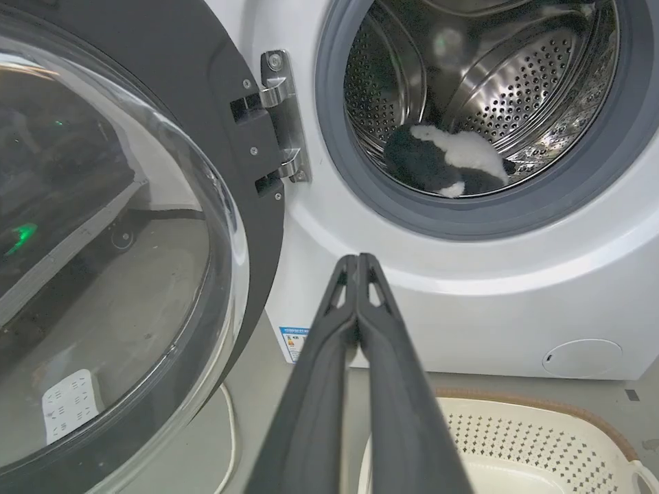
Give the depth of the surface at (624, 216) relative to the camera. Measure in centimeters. About 35.0cm.
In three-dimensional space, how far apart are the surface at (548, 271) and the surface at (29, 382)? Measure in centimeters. About 52.9cm.
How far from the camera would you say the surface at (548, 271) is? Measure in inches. About 16.2in.
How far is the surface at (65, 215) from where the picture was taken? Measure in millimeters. About 214mm.
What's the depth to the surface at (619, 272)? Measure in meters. About 0.376m.
